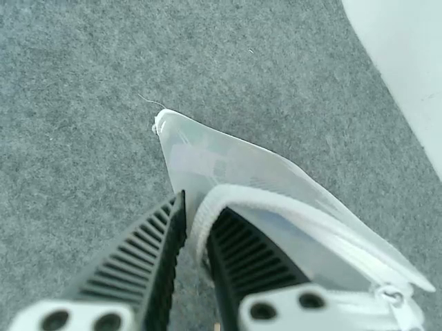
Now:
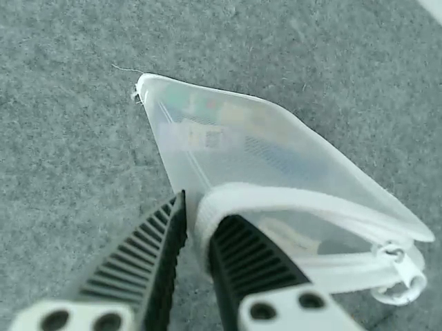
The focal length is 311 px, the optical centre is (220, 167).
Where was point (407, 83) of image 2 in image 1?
[406, 218]
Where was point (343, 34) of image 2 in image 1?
[365, 160]
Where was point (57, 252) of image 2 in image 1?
[55, 283]
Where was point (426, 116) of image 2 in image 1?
[416, 252]
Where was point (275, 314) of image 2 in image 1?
on the gripper
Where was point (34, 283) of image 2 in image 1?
[20, 309]
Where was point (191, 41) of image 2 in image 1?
[242, 124]
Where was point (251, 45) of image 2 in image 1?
[290, 144]
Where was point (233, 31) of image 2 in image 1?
[279, 128]
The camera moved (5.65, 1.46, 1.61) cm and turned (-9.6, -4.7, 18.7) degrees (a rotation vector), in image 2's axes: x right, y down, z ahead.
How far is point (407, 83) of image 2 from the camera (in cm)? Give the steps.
Same point in image 1: (406, 218)
Lens distortion: small
Without the rotation = (406, 218) rotated by (9.6, 4.7, -18.7) degrees = (441, 98)
Shift in x = 441 - 407 = 34 px
Pixels from centre = 441 - 220 = 221 px
Depth = (focal length × move right - pixels from centre × move ahead) / shift = (311 × 5.65 - 221 × 1.61) / 34 = (1757.15 - 355.81) / 34 = 1401.34 / 34 = 41.2 cm
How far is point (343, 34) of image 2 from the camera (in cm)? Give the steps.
Same point in image 1: (365, 160)
Lens distortion: small
Without the rotation = (365, 160) rotated by (9.6, 4.7, -18.7) degrees = (383, 52)
Shift in x = 383 - 343 = 40 px
Pixels from centre = 383 - 220 = 163 px
Depth = (focal length × move right - pixels from centre × move ahead) / shift = (311 × 5.65 - 163 × 1.61) / 40 = (1757.15 - 262.43) / 40 = 1494.72 / 40 = 37.4 cm
